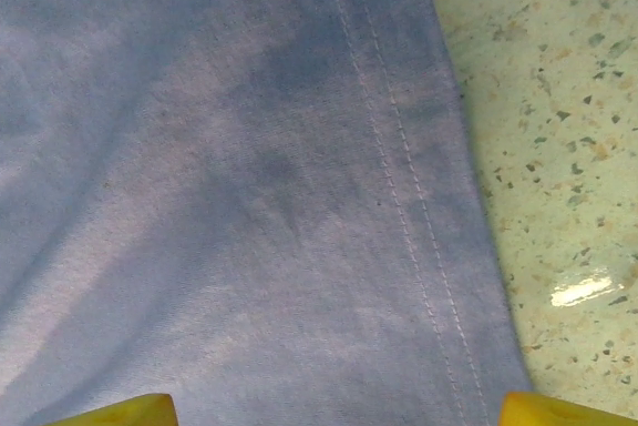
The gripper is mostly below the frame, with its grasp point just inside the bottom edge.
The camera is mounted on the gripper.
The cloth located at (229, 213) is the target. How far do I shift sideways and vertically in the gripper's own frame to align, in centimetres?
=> left 3.2 centimetres; up 2.5 centimetres
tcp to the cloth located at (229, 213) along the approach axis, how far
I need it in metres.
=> 0.055 metres
